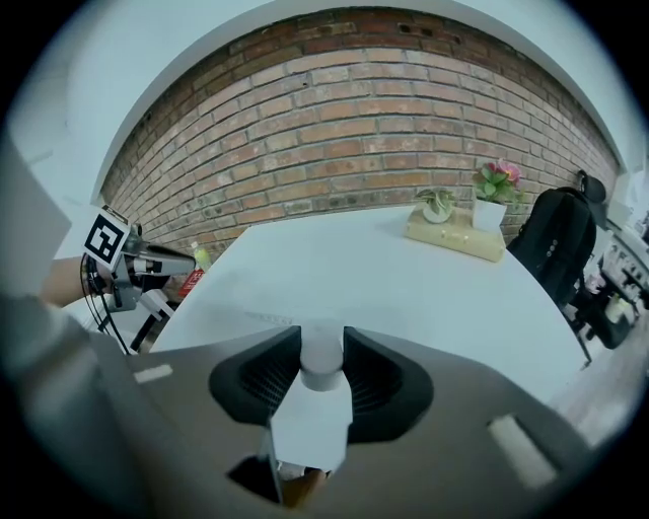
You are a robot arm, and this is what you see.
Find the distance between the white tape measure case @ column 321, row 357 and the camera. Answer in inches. about 4.0 in
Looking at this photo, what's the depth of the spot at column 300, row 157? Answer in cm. about 44.8 cm
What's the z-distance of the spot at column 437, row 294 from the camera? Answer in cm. about 20.9 cm
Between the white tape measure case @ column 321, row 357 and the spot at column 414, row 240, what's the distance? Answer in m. about 0.331 m
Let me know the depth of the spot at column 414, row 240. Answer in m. about 0.331 m
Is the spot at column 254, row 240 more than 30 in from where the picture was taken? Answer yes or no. no
